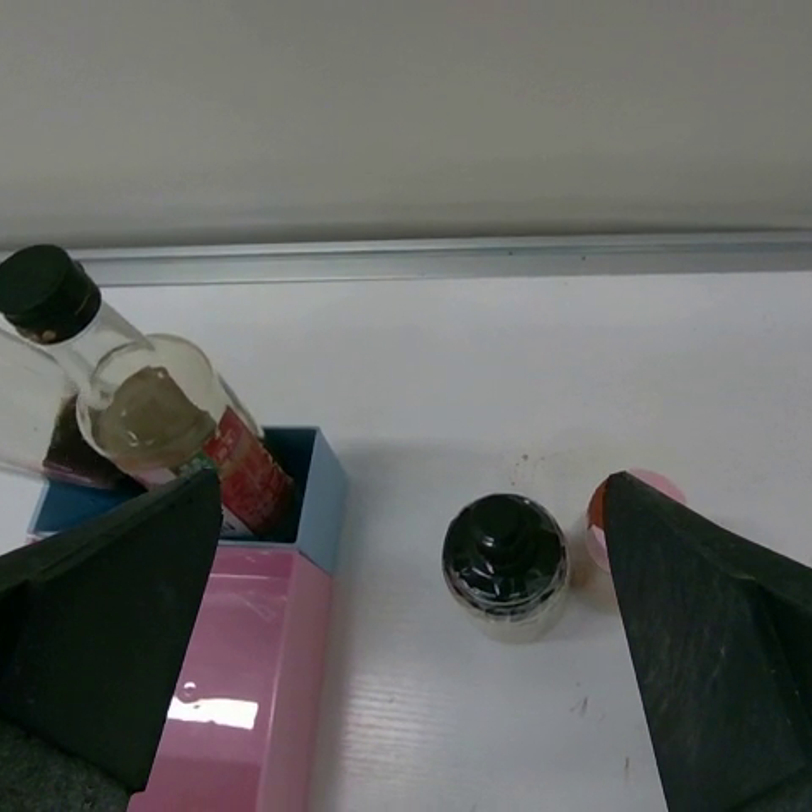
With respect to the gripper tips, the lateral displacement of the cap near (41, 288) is five inches left.
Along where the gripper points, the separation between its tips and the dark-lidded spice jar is two inches.
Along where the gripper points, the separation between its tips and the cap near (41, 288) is four inches.
